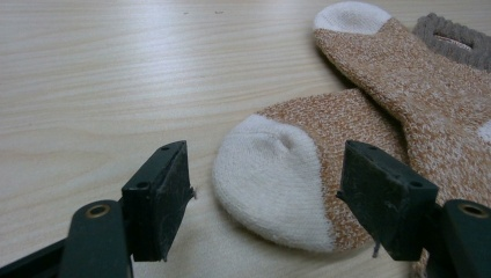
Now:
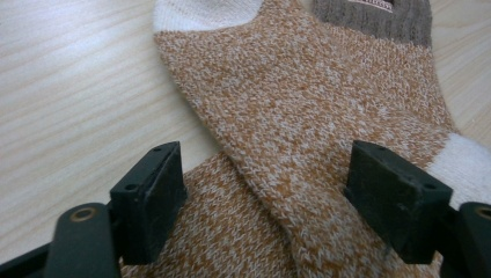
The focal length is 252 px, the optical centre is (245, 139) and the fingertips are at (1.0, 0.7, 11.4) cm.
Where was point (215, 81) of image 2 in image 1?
[354, 55]
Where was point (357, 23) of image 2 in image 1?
[443, 52]
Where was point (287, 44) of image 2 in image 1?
[400, 45]
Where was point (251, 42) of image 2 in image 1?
[377, 41]
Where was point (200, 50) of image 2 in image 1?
[345, 40]
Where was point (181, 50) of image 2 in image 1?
[333, 38]
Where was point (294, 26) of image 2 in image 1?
[404, 38]
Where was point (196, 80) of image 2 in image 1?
[342, 53]
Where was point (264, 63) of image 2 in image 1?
[385, 51]
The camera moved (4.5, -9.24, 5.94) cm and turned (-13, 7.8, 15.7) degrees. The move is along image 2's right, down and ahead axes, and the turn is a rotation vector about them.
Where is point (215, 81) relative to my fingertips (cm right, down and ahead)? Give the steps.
Match in image 1: (354, 55)
Lens distortion: small
With the camera's turn undone = (354, 55) rotated by (13, -7.8, -15.7) degrees = (290, -34)
Parallax in y = -34 - 81 = -115 px
Pixels from centre = -34 - 139 = -173 px
Depth = (focal length * move down - pixels from centre * move ahead) / parallax = (252 * (-9.24) - (-173) * 5.94) / (-115) = (-2328.48 - (-1027.62)) / (-115) = -1300.86 / (-115) = 11.3 cm
Right of the camera = (x - centre x) * depth / focal length = (215 - 245) * 11.3 / 252 = -1.3 cm
Down from the camera = (y - centre y) * depth / focal length = (81 - 139) * 11.3 / 252 = -2.6 cm
Offset = (right, down, depth) - fingertips = (-1.3, -2.6, 11.3) - (1.0, 0.7, 11.4) = (-2.3, -3.3, -0.1) cm
If I closed now, would that point be between the fingertips? no
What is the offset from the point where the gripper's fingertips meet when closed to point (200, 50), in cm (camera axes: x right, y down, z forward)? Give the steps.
Match in image 1: (345, 40)
Lens distortion: small
With the camera's turn undone = (345, 40) rotated by (13, -7.8, -15.7) degrees = (277, -50)
Parallax in y = -50 - 50 = -100 px
Pixels from centre = -50 - 139 = -189 px
Depth = (focal length * move down - pixels from centre * move ahead) / parallax = (252 * (-9.24) - (-189) * 5.94) / (-100) = (-2328.48 - (-1122.66)) / (-100) = -1205.82 / (-100) = 12.1 cm
Right of the camera = (x - centre x) * depth / focal length = (200 - 245) * 12.1 / 252 = -2.2 cm
Down from the camera = (y - centre y) * depth / focal length = (50 - 139) * 12.1 / 252 = -4.3 cm
Offset = (right, down, depth) - fingertips = (-2.2, -4.3, 12.1) - (1.0, 0.7, 11.4) = (-3.2, -5.0, 0.7) cm
If I closed now, would that point be between the fingertips? no
